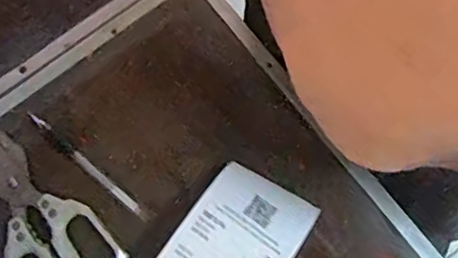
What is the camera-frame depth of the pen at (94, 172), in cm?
47.5
